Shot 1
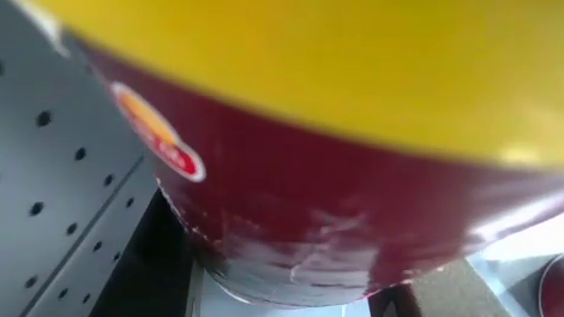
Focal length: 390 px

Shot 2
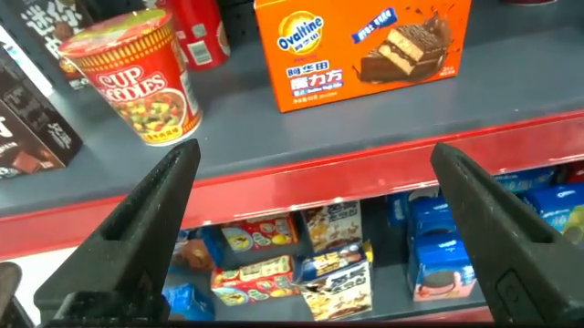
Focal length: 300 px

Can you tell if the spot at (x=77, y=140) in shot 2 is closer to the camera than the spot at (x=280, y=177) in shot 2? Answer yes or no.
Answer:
No
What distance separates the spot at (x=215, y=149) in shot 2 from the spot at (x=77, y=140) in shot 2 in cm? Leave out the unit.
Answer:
17.5
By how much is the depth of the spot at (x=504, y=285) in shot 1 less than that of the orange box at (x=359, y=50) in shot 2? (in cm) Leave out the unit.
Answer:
5.4
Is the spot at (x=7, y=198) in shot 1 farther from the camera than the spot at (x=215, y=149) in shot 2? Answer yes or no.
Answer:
No
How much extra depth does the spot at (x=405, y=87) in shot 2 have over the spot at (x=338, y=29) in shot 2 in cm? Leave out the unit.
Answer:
4.4
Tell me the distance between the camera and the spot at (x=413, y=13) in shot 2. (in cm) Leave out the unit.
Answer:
24.8
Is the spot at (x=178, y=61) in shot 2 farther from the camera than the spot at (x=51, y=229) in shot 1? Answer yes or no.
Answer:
Yes
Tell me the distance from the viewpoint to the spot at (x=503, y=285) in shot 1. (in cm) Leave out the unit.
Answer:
21.1
